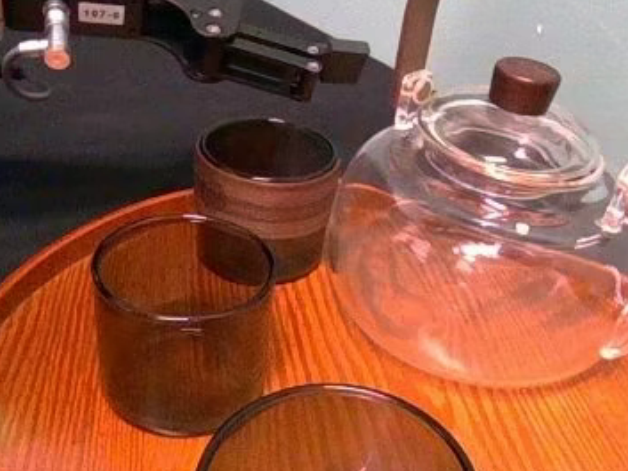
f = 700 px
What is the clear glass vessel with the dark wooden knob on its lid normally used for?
Brewing and pouring tea
Depth of the point at column 137, row 157 from the viewer?
0.451 metres
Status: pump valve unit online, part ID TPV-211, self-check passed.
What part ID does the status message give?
TPV-211
I want the one farther from the camera, the darker cup at column 267, row 192 or the point at column 128, row 52.
the point at column 128, row 52
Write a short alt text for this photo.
A clear glass teapot and dark tinted cups sit on a round wooden tray.
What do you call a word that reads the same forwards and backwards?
A palindrome
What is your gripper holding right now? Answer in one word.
Nothing
